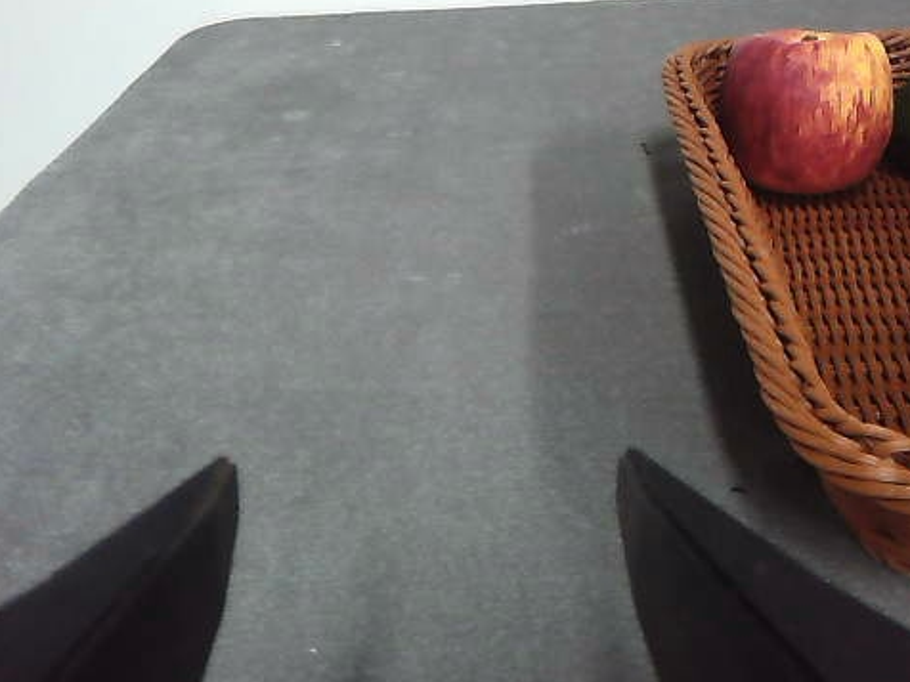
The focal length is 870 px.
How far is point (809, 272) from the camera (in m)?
0.34
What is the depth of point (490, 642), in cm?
23.0
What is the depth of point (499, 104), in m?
0.54
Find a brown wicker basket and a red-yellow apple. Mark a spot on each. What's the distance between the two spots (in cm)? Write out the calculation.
Brown wicker basket: at (840, 279), depth ≈ 33.5 cm
Red-yellow apple: at (805, 121), depth ≈ 35.5 cm
Difference across the image ≈ 6.5 cm
Depth difference = 35.5 − 33.5 = 2.0 cm
Distance = √(difference across the image² + depth difference²) = √(6.5² + 2.0²) = 6.8 cm
